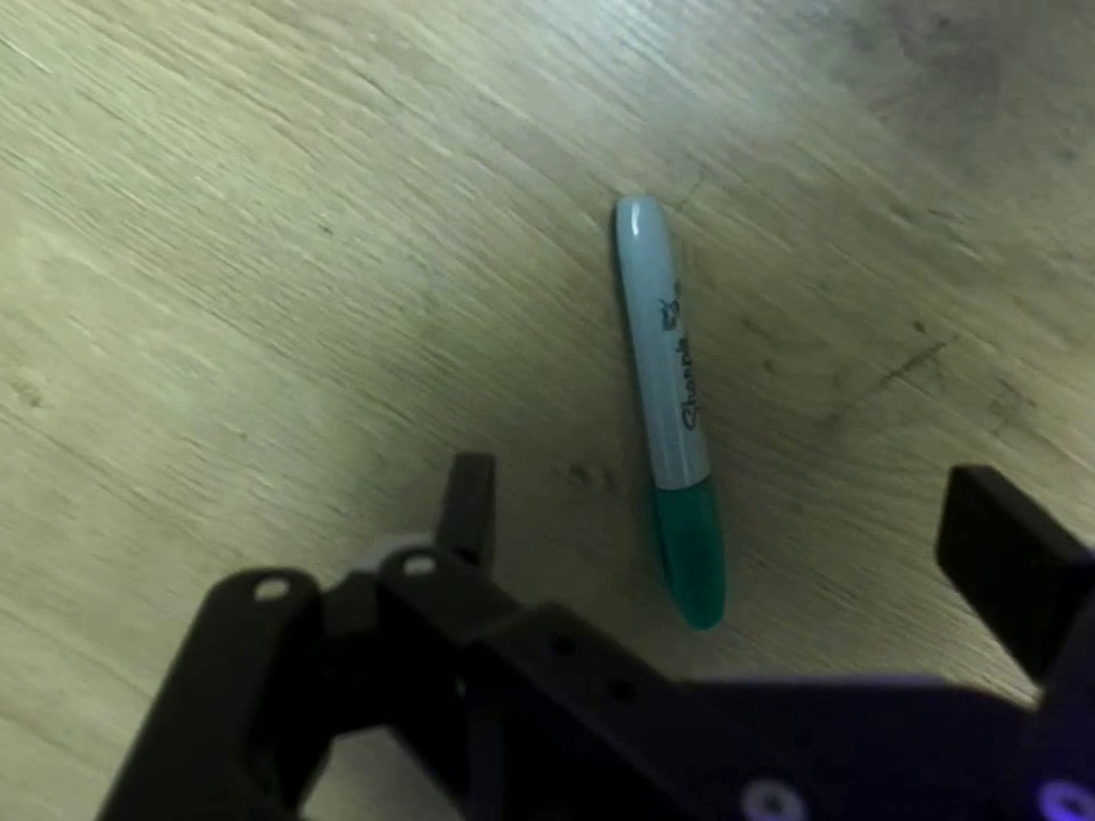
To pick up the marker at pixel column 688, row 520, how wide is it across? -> It measures about 1.7 cm.
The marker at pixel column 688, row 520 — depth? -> It's 25.9 cm away.
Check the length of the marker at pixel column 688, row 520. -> Roughly 13.9 cm.
